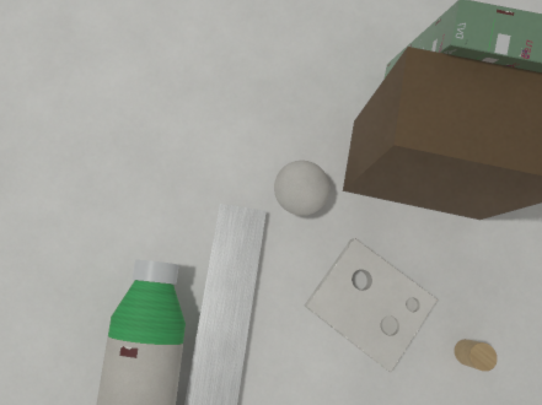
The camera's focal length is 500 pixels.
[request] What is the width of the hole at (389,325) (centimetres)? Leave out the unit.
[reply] 1.3
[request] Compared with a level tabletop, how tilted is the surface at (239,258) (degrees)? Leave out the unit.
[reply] 0
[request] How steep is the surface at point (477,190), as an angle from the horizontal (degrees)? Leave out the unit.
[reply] 90
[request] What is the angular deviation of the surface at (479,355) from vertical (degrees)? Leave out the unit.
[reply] 90
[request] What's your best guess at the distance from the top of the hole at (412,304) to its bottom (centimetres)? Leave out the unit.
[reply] 0.6
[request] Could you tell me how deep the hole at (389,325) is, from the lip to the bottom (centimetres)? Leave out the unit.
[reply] 0.5
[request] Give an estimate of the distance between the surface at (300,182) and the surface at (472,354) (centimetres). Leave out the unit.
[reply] 15.8
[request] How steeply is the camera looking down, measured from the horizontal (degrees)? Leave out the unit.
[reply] 80
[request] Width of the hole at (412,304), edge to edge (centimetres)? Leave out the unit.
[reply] 1.0
